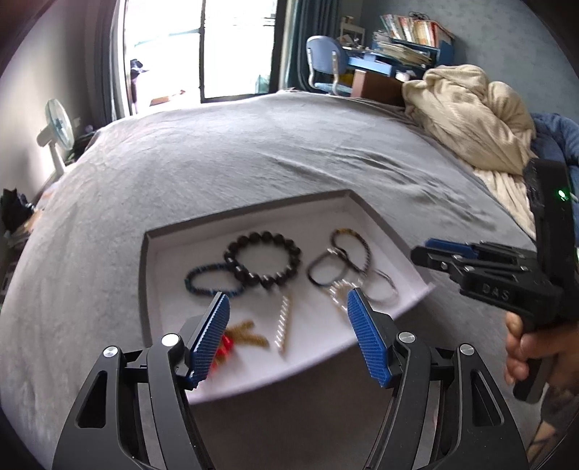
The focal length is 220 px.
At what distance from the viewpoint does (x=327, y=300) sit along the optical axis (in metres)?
0.231

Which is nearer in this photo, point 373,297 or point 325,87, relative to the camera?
point 373,297

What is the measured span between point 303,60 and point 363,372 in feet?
7.658

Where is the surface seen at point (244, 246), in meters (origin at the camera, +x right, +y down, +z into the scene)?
(-0.055, 0.009, 0.266)

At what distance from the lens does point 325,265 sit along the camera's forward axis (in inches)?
10.45

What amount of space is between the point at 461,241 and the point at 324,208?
273 millimetres

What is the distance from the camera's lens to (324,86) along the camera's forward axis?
1.231m

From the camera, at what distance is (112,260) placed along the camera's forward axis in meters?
0.224

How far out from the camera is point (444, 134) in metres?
0.741

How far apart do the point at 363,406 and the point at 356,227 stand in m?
0.239

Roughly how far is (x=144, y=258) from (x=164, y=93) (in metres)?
3.073

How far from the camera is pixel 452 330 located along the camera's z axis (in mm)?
206

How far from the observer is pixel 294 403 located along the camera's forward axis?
0.152 metres

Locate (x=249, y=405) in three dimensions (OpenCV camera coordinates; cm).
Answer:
(-3.4, 14.0, 14.7)

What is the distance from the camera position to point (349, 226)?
1.043ft

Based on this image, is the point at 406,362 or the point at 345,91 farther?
the point at 345,91

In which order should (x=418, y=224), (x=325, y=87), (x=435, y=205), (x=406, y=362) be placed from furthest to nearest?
(x=325, y=87) → (x=435, y=205) → (x=418, y=224) → (x=406, y=362)

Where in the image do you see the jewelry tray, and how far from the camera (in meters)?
[250,217], 0.281 meters
